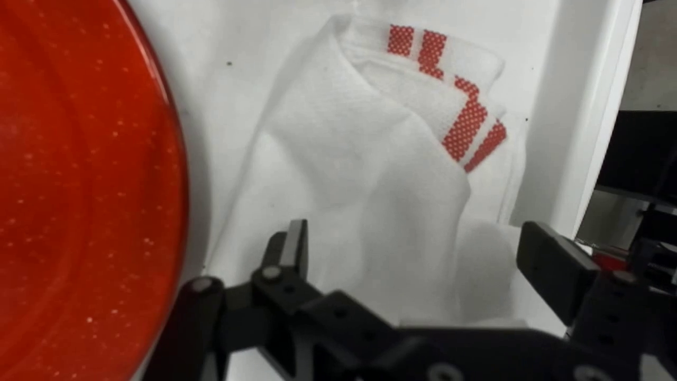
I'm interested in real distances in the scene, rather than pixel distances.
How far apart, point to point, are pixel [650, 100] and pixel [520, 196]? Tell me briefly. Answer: Roughly 138.6 centimetres.
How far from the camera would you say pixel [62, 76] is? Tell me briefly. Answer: Depth: 13.9 centimetres.
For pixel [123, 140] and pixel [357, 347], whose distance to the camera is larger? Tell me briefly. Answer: pixel [123, 140]
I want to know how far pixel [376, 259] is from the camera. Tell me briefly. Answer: About 18.1 centimetres.
